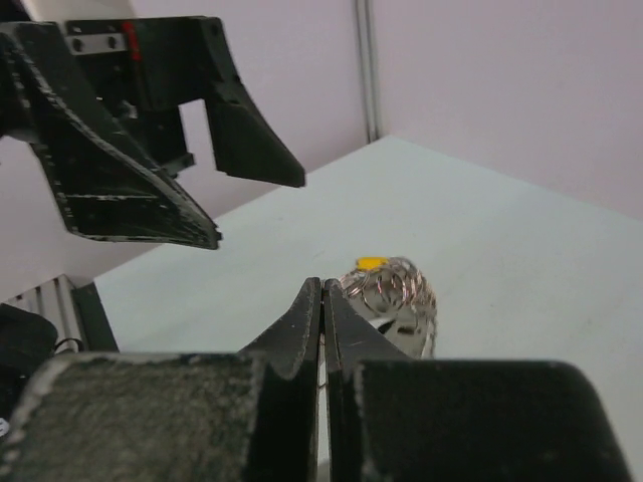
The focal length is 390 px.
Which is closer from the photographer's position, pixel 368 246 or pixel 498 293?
pixel 498 293

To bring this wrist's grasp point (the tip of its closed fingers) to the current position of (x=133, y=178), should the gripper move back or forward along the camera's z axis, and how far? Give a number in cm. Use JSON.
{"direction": "forward", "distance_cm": 3.4}

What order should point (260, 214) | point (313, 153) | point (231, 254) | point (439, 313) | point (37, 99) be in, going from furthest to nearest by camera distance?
point (313, 153), point (260, 214), point (231, 254), point (439, 313), point (37, 99)

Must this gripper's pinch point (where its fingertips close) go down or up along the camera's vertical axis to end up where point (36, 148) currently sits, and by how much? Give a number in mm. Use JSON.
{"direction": "up", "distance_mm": 61}

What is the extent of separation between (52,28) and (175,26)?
0.263 feet

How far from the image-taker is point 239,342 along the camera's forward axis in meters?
0.515

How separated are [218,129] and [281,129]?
1.943 ft

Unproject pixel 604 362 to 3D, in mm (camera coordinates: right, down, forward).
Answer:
(294, 125, 410)

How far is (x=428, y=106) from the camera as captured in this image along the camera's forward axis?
2.633ft

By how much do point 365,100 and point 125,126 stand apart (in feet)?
2.532

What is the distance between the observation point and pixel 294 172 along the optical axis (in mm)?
254

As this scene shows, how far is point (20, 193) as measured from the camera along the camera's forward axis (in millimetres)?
610

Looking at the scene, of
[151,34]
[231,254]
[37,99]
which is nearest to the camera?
[37,99]

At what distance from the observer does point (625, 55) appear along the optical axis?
495 mm

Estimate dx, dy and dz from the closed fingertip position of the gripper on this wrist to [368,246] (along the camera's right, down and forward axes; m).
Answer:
(0.069, -0.012, 0.479)

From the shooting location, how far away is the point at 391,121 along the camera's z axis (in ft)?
3.002

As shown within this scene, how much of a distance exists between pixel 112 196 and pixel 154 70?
0.089 m

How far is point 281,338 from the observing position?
0.089 meters

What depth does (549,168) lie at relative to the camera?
648mm

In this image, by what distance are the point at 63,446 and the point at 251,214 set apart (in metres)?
0.745

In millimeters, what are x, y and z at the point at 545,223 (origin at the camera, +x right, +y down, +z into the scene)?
(336, -31, 598)

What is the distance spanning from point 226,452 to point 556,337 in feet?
1.641

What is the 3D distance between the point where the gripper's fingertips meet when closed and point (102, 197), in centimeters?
12.6

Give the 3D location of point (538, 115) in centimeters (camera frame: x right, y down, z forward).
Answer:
(34.0, -20.4, 62.4)

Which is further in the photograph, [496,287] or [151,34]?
[496,287]

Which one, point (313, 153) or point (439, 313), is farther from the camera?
point (313, 153)

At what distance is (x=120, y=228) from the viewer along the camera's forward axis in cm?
20.3
